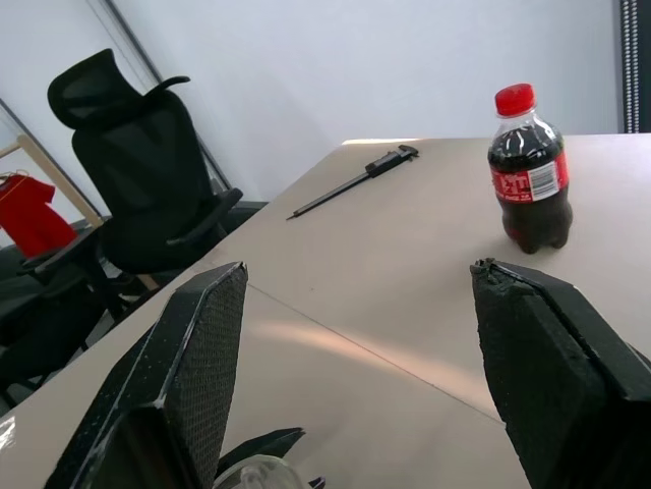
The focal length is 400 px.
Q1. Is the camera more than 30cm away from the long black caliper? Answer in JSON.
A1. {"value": true}

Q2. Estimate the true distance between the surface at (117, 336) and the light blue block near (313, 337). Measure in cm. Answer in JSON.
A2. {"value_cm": null}

